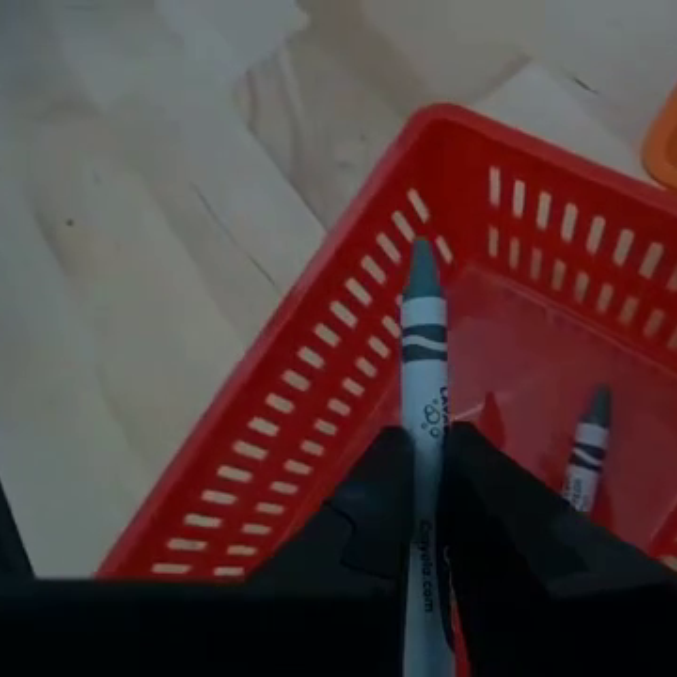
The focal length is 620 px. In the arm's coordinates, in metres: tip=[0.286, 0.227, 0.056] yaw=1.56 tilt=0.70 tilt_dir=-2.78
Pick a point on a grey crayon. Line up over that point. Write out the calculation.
Grey crayon: at (420, 393)
Going straight down, the gripper lands at: (480, 473)
Error right in the image ~ 0.001 m
Error up in the image ~ 0.007 m
Image right, in the arm's axes = (cos(yaw), sin(yaw)) = (cos(1.56), sin(1.56)) = (0.011, 1.000)
Image up, in the arm's axes = (-sin(yaw), cos(yaw)) = (-1.000, 0.011)
Move = error right * image right + error up * image up = 0.001 * (0.011, 1.000) + 0.007 * (-1.000, 0.011) = (-0.007, 0.001) m
Goal = tip + move = (0.286, 0.227) + (-0.007, 0.001) = (0.279, 0.228) m
Distance to move = sqrt((-0.007)**2 + 0.001**2) = 0.007 m
Lined up before moving (within 0.02 m)? 0.007 < 0.02, so yes
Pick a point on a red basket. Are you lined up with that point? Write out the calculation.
Red basket: at (326, 393)
Going straight down, the gripper lands at: (480, 473)
Error right in the image ~ -0.038 m
Error up in the image ~ 0.021 m
Image right, in the arm's axes = (cos(yaw), sin(yaw)) = (cos(1.56), sin(1.56)) = (0.011, 1.000)
Image up, in the arm's axes = (-sin(yaw), cos(yaw)) = (-1.000, 0.011)
Move = error right * image right + error up * image up = -0.038 * (0.011, 1.000) + 0.021 * (-1.000, 0.011) = (-0.021, -0.038) m
Goal = tip + move = (0.286, 0.227) + (-0.021, -0.038) = (0.265, 0.189) m
Distance to move = sqrt((-0.021)**2 + (-0.038)**2) = 0.043 m
Lined up (within 0.02 m)? 0.043 >= 0.02, so no
